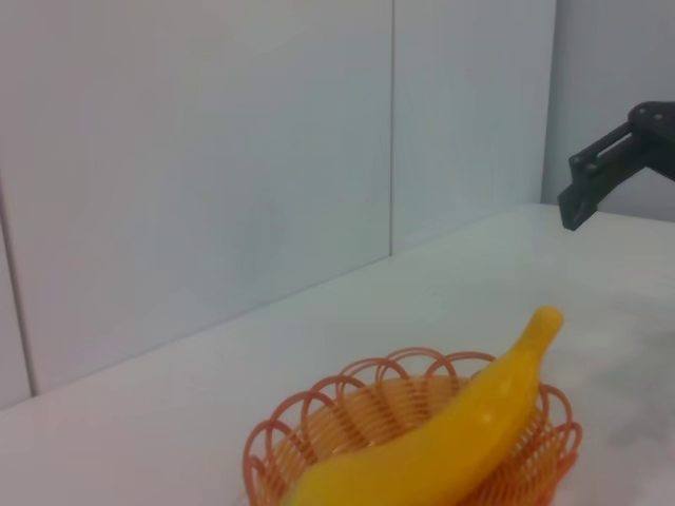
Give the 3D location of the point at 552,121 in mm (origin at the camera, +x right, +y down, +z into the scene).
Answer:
(320, -194, 935)

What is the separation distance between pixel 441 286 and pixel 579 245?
0.721 feet

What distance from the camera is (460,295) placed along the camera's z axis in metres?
0.59

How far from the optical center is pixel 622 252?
70.6cm

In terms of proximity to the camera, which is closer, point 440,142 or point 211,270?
point 211,270

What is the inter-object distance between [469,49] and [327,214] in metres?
0.28

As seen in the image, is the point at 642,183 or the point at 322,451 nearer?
the point at 322,451

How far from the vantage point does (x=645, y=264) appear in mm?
669

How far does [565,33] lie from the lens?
0.89 m

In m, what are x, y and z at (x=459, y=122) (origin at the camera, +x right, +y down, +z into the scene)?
(0.149, -0.154, 0.745)

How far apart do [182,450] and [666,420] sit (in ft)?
0.94

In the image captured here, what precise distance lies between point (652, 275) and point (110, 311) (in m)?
0.50

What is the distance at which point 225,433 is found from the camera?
0.38 meters

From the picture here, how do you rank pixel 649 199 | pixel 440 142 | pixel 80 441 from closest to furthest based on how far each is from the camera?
pixel 80 441
pixel 440 142
pixel 649 199

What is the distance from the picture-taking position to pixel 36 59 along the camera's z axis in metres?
0.38

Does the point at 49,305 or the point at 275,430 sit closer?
the point at 275,430

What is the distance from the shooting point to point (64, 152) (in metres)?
0.41

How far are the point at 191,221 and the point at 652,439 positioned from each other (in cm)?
33.9

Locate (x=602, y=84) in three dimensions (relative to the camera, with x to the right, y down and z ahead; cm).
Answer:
(36.7, -23.2, 87.6)

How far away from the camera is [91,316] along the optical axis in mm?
445

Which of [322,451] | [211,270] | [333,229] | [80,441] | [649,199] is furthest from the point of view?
[649,199]

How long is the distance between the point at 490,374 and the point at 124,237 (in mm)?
265

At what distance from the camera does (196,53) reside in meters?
0.46
